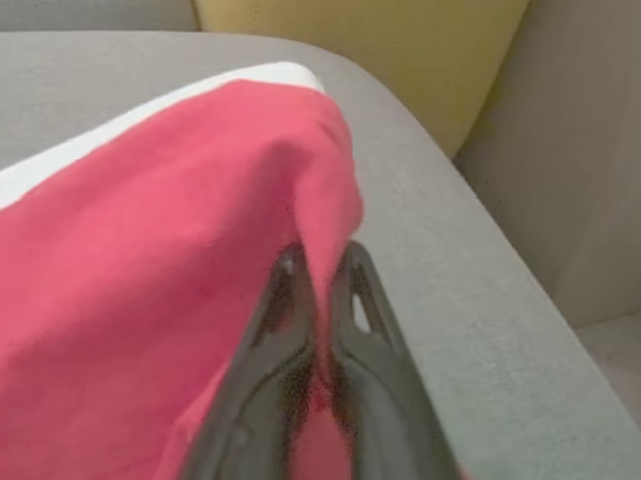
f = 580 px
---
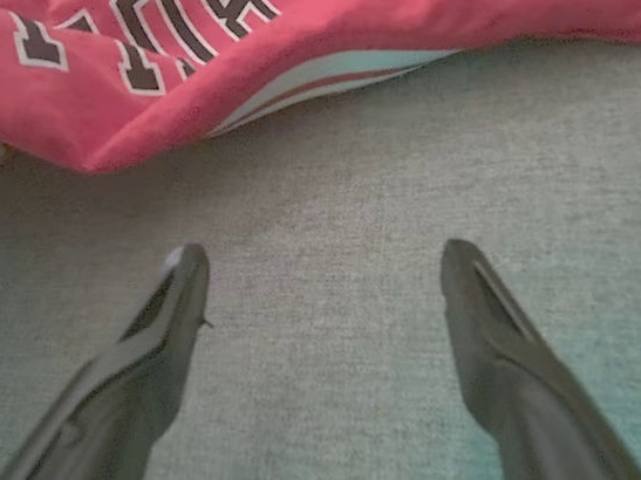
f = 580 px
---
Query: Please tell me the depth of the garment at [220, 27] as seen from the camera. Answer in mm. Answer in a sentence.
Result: That's 216 mm.
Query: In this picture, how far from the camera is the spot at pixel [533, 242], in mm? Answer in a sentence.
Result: I'd say 132 mm.
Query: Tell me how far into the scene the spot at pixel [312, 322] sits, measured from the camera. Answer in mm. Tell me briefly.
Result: Roughly 138 mm.
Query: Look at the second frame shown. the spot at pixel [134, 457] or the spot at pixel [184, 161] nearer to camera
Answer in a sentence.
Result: The nearer one is the spot at pixel [134, 457].
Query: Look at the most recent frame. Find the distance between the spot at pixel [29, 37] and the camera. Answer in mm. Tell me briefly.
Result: Roughly 164 mm.
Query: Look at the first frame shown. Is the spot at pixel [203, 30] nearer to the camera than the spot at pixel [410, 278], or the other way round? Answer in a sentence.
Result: The spot at pixel [410, 278] is in front.
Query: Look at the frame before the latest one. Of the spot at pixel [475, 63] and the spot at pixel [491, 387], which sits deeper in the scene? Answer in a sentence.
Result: My answer is the spot at pixel [475, 63].
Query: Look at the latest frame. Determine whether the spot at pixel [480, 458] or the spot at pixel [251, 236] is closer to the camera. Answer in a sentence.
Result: The spot at pixel [480, 458] is closest.
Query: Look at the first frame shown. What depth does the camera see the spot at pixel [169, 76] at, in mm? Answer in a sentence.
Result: It's about 338 mm away.
